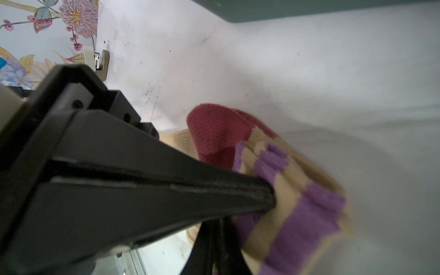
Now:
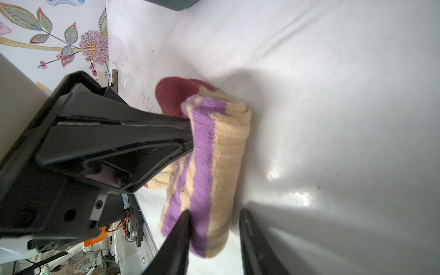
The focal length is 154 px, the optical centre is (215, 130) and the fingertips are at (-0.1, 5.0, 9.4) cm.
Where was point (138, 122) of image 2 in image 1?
[196, 184]
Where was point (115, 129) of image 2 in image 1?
[161, 195]
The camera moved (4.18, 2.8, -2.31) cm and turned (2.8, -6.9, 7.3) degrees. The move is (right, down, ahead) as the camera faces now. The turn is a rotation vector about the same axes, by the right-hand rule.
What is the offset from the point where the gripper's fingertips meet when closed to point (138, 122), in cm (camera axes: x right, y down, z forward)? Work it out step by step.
In image 1: (196, 184)
Lens distortion: small
Corrected for the turn = (196, 184) rotated by (-2.8, 6.9, -7.3) degrees = (222, 193)
Disparity in x = 222 - 138 = 84 px
Pixels from centre = 222 - 215 = 7 px
Depth = (focal length * move right - pixels from centre * move ahead) / disparity = (154 * 4.18 - 7 * (-2.31)) / 84 = (643.72 - (-16.17)) / 84 = 659.89 / 84 = 7.9 cm
Right of the camera = (x - centre x) * depth / focal length = (138 - 215) * 7.9 / 154 = -4.0 cm
Down from the camera = (y - centre y) * depth / focal length = (122 - 130) * 7.9 / 154 = -0.4 cm
From the fingertips = (right, down, depth) - fingertips = (-4.0, -0.4, 7.9) - (-0.1, 5.0, 9.4) = (-3.9, -5.4, -1.5) cm
Between the fingers? no
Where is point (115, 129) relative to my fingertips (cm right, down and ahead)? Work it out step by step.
In image 1: (161, 195)
Lens distortion: small
Corrected for the turn = (161, 195) rotated by (-2.8, 6.9, -7.3) degrees = (189, 207)
Disparity in y = 207 - 129 = 78 px
Pixels from centre = 207 - 130 = 77 px
Depth = (focal length * move down - pixels from centre * move ahead) / disparity = (154 * 2.8 - 77 * (-2.31)) / 78 = (431.2 - (-177.87)) / 78 = 609.07 / 78 = 7.8 cm
Right of the camera = (x - centre x) * depth / focal length = (115 - 215) * 7.8 / 154 = -5.1 cm
Down from the camera = (y - centre y) * depth / focal length = (129 - 130) * 7.8 / 154 = -0.1 cm
From the fingertips = (right, down, depth) - fingertips = (-5.1, -0.1, 7.8) - (-0.1, 5.0, 9.4) = (-5.0, -5.1, -1.6) cm
Between the fingers? no
